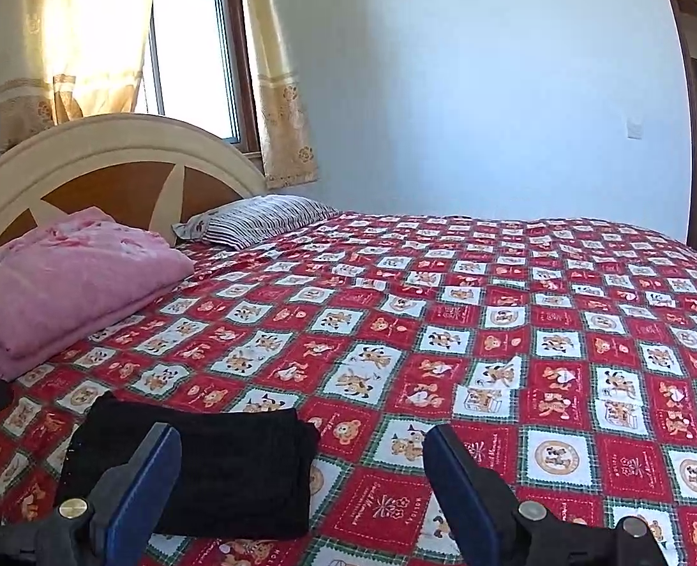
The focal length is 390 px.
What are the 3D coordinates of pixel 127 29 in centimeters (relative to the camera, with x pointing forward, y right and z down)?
(110.2, -79.8, -102.0)

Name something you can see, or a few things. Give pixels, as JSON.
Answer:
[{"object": "curtained window", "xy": [187, 31]}]

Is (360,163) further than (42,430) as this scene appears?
Yes

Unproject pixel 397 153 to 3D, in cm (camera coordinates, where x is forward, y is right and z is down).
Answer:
(240.6, 32.4, -82.8)

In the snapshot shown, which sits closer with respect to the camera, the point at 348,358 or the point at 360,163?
the point at 348,358

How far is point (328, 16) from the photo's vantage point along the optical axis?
2179mm

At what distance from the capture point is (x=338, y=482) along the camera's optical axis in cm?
36.0

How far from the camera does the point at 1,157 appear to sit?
745 millimetres

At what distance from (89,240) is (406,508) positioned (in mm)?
879

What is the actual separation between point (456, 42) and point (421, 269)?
6.085ft

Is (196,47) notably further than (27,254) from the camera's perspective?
Yes

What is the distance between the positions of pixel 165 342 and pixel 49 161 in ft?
2.58

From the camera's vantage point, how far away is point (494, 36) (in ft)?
6.24

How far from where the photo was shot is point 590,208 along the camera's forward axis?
6.723 ft

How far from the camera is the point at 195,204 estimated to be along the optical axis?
1.52 metres

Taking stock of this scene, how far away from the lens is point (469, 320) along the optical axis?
0.68 meters

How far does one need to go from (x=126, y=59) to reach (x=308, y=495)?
153.2 centimetres

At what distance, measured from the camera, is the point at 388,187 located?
250.7cm
